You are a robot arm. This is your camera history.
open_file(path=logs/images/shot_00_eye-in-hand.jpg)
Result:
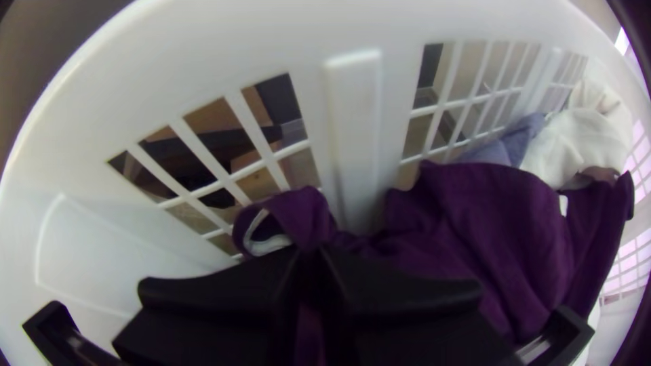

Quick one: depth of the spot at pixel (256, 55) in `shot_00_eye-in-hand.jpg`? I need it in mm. 56
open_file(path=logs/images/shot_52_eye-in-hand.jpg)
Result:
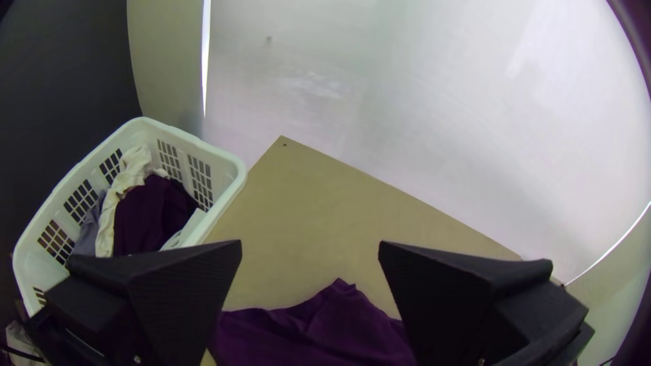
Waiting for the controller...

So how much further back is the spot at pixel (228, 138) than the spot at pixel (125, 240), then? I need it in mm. 424
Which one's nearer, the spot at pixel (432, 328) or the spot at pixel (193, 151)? spot at pixel (432, 328)
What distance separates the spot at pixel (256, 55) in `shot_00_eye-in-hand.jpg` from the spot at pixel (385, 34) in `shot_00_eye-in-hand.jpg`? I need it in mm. 39
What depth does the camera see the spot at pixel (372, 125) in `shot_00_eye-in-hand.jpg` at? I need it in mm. 86
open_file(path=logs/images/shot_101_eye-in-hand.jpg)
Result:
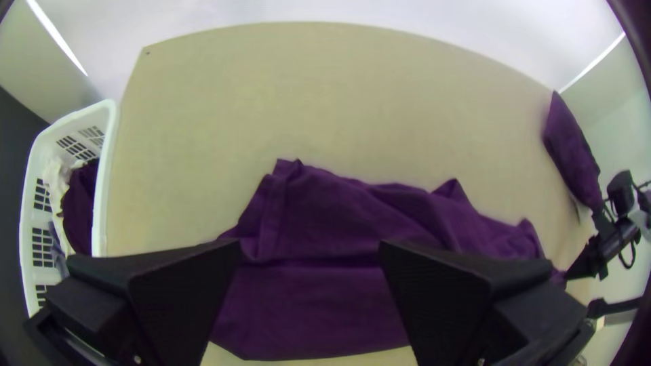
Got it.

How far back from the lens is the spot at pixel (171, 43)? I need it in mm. 316
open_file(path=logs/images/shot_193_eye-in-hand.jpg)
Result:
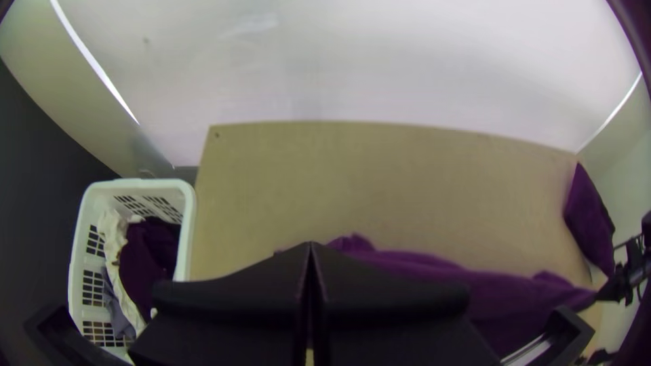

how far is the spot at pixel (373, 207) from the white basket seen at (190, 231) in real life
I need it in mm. 309
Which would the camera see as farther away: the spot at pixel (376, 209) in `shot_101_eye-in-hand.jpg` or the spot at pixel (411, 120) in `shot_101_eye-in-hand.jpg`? spot at pixel (411, 120) in `shot_101_eye-in-hand.jpg`
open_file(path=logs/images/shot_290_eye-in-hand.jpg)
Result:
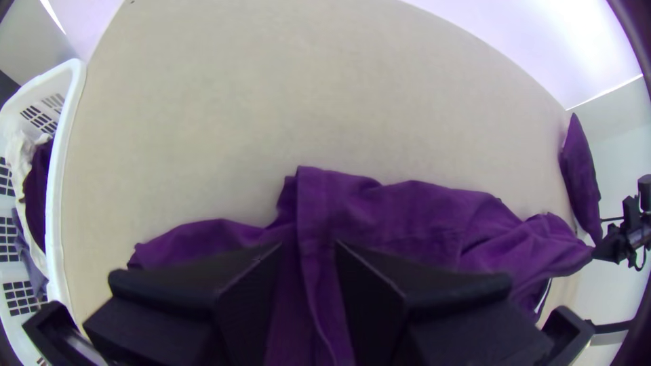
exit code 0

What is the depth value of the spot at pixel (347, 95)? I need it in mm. 204
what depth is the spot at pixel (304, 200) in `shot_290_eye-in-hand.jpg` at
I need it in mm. 154
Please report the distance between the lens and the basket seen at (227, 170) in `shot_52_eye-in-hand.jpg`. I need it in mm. 463
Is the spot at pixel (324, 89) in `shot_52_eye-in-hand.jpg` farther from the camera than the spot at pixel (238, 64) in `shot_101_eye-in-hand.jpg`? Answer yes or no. yes
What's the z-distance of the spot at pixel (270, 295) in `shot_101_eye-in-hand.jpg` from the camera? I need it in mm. 226
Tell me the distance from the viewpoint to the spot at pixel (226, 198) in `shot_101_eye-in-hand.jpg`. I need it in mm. 258
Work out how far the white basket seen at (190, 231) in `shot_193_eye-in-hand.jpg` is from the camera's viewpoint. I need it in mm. 359
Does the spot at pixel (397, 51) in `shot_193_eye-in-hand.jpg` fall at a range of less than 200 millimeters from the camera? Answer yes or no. no
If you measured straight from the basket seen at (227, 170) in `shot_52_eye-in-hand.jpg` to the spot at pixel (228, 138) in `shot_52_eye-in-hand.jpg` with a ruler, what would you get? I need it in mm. 408
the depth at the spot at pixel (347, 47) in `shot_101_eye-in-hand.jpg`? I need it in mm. 326
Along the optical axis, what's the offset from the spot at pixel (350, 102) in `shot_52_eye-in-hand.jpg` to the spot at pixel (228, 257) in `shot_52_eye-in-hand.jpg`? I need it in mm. -458
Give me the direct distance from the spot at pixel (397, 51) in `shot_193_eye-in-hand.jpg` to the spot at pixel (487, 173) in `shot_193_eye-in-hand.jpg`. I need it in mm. 311
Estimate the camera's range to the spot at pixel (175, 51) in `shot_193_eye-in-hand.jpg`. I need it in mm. 389
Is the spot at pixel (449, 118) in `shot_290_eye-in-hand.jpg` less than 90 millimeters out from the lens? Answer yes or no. no
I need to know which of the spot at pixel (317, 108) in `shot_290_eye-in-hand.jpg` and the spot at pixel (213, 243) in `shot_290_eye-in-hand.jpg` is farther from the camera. spot at pixel (317, 108) in `shot_290_eye-in-hand.jpg`
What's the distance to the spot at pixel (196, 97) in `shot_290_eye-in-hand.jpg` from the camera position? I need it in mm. 180
